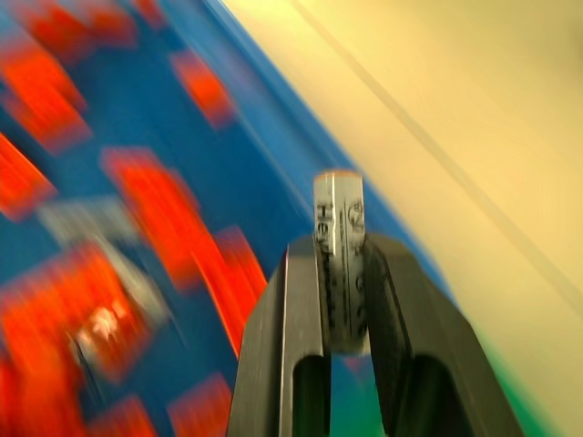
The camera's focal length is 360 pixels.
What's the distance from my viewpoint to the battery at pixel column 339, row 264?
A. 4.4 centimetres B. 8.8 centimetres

B

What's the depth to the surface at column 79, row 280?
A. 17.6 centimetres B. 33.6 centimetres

A

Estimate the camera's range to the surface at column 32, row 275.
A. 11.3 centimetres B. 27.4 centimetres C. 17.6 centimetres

C

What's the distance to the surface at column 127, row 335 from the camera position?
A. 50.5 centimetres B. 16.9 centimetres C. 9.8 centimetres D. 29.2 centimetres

B

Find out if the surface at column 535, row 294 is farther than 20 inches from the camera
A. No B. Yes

A

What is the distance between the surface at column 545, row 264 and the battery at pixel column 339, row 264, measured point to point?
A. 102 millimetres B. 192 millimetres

B

